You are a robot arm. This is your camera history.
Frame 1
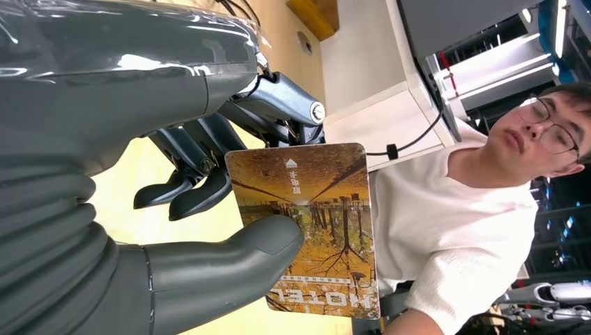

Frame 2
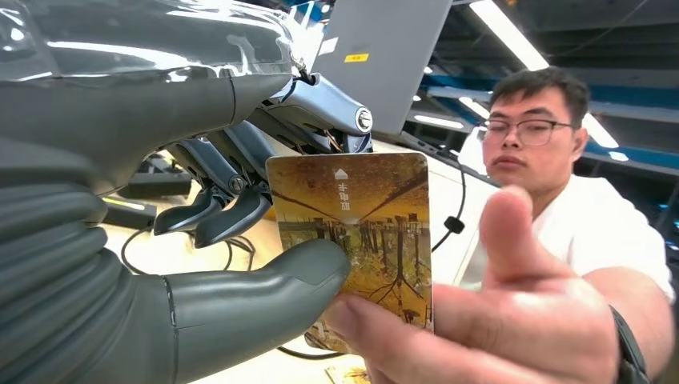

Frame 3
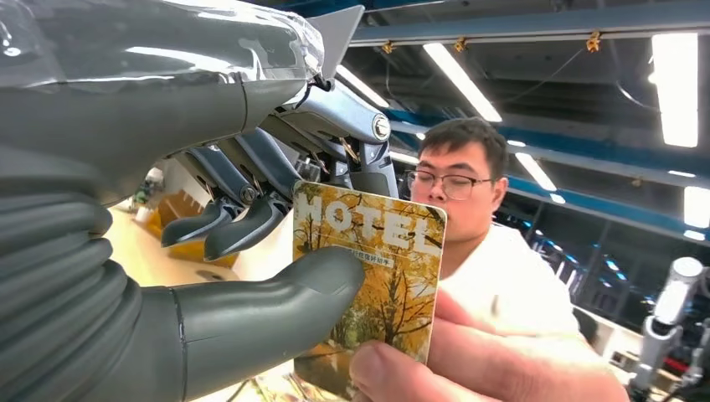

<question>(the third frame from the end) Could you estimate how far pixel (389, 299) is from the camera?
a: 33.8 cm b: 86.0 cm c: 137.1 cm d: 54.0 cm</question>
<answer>b</answer>
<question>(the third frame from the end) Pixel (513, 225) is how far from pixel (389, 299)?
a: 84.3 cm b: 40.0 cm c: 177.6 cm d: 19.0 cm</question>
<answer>b</answer>
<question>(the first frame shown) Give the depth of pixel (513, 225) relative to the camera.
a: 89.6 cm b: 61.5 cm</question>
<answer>b</answer>
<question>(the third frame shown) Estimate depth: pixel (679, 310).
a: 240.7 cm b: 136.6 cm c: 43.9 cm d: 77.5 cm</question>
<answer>b</answer>
